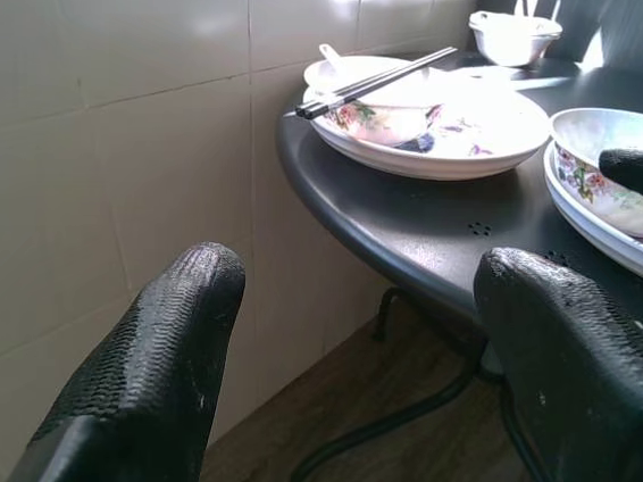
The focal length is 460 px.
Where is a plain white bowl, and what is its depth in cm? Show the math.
Location: (512, 40)
Opposite edges: (475, 36), (549, 44)
Span in pixels = √((549 − 475)² + (44 − 36)²) = 74 px
Real span ≈ 10.6 cm
Depth = focal length × real span ÷ span in pixels = 460 × 10.6 ÷ 74 = 65.9 cm
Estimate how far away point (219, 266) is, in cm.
8.9
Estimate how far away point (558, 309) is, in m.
0.072
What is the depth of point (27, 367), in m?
0.514
